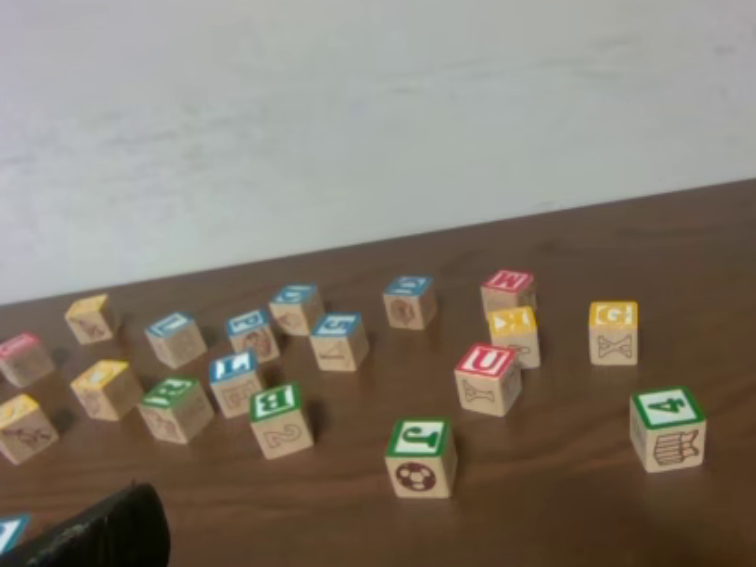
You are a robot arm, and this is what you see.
the cube at (421, 449) lateral offset: 2.1 centimetres left
the block at (669, 427) distance (gripper tips): 23.0 centimetres
fingertip plane to the cube at (421, 449): 18.2 centimetres
